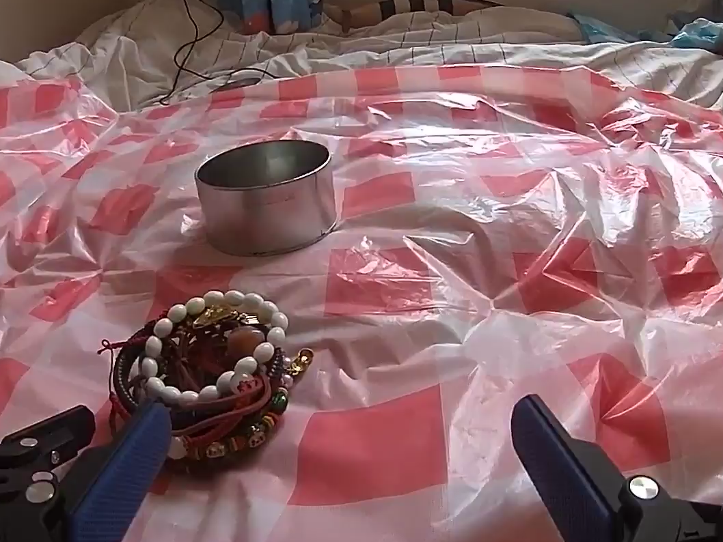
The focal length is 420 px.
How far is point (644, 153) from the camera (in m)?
0.332
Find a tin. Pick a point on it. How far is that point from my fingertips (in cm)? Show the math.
Where the fingertips would meet: pixel (345, 402), depth ≈ 12.9 cm
Tin: pixel (264, 197), depth ≈ 25.1 cm
Ahead = object depth - fingertip depth = 25.1 - 12.9 = 12.2 cm
Right of the fingertips ≈ -4.8 cm
Down from the fingertips ≈ -9.1 cm
Straight-line distance = √(ahead² + right² + down²) = √(12.2² + (-4.8)² + (-9.1)²) = 16.0 cm
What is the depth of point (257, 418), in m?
0.162
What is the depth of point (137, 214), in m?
0.329
